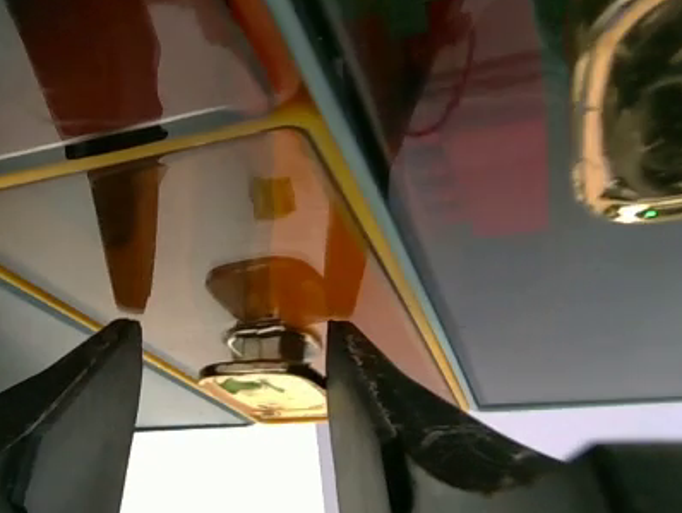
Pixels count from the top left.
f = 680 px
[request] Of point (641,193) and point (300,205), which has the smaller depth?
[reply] point (641,193)
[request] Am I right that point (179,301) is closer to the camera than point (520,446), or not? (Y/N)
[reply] N
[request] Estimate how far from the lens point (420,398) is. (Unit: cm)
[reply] 9.9 cm
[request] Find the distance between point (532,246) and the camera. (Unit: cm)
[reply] 11.7 cm
